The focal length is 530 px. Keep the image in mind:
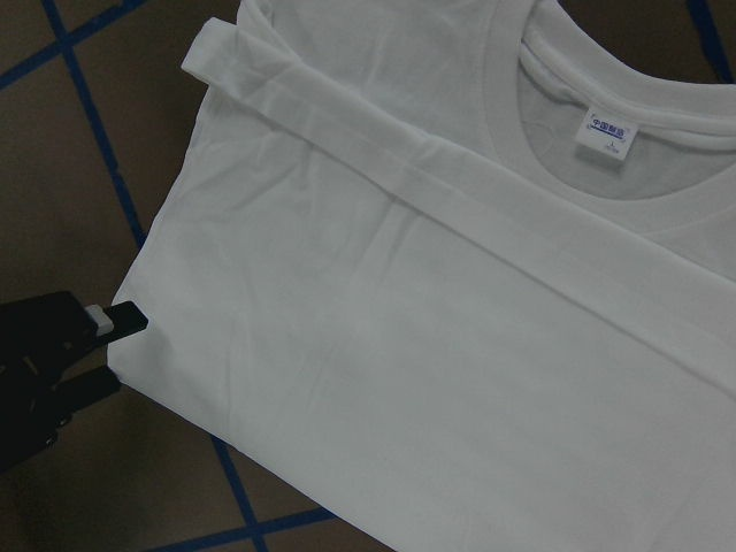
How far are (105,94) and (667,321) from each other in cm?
40.8

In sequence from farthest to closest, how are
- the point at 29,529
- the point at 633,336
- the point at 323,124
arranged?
the point at 29,529, the point at 323,124, the point at 633,336

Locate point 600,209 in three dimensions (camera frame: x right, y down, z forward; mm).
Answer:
(139, -39, 320)

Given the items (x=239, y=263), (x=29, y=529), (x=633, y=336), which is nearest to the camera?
(x=633, y=336)

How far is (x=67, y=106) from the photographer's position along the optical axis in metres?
0.393

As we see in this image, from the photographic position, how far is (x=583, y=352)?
1.088ft

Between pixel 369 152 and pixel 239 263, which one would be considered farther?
pixel 239 263

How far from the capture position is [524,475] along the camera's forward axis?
1.130ft

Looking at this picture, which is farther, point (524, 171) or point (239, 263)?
point (239, 263)

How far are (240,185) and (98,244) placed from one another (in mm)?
126

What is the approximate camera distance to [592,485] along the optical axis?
1.100ft

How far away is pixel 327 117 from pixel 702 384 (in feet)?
0.931

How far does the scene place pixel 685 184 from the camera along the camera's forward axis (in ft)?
1.008

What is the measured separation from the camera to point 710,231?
12.06 inches

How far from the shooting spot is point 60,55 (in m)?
0.388

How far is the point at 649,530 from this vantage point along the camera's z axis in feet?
1.084

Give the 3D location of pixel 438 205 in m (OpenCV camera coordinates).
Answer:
(0.044, -0.044, 0.341)

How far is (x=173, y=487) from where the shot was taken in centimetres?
41.3

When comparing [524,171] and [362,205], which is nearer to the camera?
[524,171]

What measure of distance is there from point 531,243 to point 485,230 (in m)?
0.029

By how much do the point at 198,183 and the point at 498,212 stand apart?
208 mm

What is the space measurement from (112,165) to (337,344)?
0.695 feet

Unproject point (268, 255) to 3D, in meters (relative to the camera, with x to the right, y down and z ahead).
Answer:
(-0.070, -0.013, 0.371)
